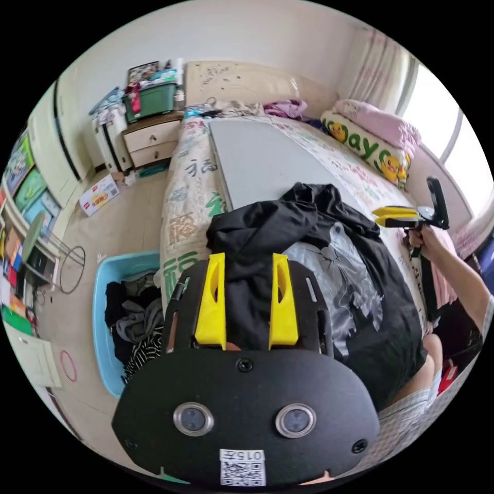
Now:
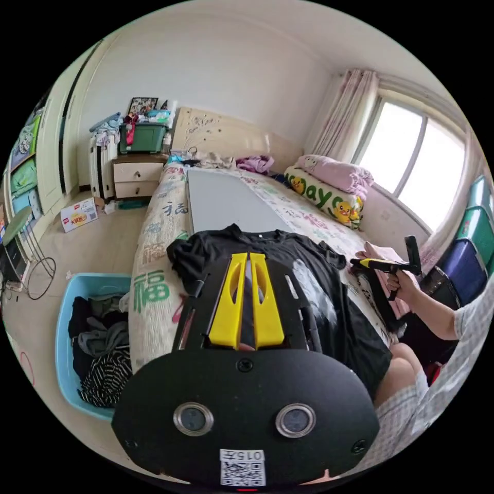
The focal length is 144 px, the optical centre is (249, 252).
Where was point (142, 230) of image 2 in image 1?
[165, 199]
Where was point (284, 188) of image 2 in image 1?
[323, 134]
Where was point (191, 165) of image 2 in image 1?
[212, 116]
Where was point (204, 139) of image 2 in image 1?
[222, 88]
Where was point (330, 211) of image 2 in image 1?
[376, 164]
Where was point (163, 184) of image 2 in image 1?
[183, 142]
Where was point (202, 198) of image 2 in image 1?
[232, 151]
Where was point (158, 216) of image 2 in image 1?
[181, 180]
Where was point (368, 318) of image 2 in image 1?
[415, 302]
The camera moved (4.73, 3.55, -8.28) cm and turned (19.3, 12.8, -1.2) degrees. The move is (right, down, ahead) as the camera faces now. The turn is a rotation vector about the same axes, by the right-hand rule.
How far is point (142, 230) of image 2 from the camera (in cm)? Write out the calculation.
Match in image 1: (165, 199)
Lens distortion: too large to triangulate
Estimated depth ≈ 42.3 cm
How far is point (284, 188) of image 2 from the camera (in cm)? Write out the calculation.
Match in image 1: (323, 134)
Lens distortion: too large to triangulate
Estimated depth ≈ 146.9 cm
